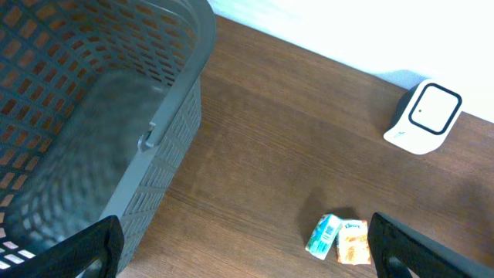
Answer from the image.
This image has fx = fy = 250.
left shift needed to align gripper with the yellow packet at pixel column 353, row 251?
No.
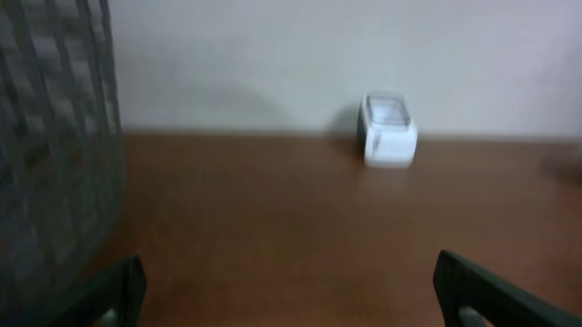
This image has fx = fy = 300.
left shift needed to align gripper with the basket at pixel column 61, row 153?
Yes.
